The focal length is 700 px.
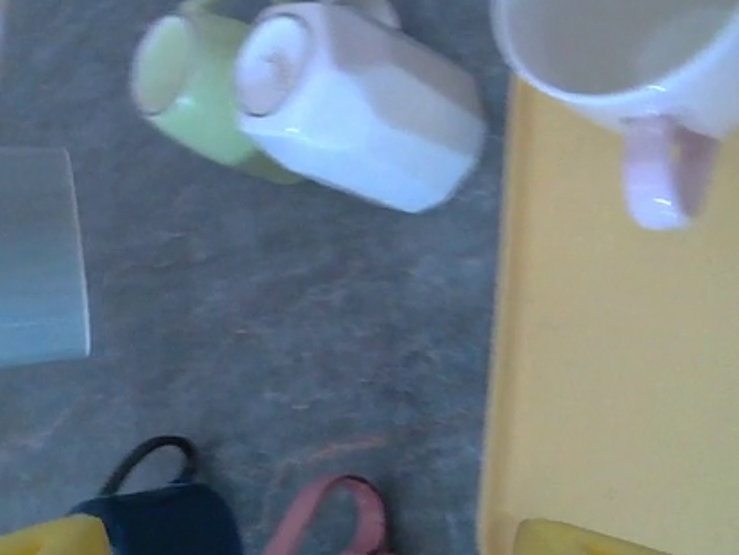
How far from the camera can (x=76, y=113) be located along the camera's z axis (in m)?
0.62

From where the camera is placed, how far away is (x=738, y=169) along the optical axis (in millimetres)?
285

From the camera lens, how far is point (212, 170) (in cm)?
49.0

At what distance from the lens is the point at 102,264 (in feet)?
1.86

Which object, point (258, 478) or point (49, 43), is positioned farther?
point (49, 43)

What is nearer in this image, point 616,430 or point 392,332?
point 616,430

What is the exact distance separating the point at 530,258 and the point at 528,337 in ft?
0.12

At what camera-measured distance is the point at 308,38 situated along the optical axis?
0.29 m

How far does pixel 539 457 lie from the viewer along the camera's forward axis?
31.6 cm

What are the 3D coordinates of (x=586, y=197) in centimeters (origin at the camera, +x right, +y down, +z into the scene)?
(9.5, -3.5, 32.0)

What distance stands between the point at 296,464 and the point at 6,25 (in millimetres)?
636

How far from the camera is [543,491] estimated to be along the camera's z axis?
0.31 meters

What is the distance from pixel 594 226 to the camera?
31.6cm

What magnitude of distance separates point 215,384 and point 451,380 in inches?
7.08

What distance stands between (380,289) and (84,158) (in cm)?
35.6

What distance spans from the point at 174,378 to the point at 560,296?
28.6 cm

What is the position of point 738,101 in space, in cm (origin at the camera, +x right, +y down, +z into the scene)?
(11.9, -5.7, 23.7)

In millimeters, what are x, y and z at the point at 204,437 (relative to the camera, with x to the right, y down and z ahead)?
(-111, 108, 461)

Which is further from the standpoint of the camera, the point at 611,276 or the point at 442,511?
the point at 442,511

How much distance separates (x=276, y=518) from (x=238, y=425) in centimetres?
6.4

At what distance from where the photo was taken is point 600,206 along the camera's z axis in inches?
12.42

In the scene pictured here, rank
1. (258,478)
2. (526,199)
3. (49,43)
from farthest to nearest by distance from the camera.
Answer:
(49,43)
(258,478)
(526,199)

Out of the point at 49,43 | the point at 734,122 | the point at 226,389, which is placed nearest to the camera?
the point at 734,122
